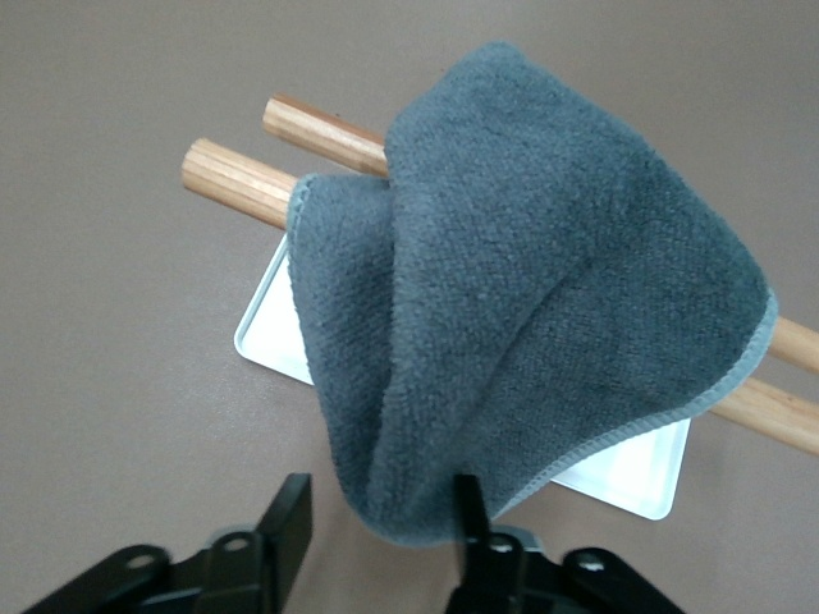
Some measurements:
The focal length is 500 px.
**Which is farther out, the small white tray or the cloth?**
small white tray

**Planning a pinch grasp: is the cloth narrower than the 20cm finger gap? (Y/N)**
Y

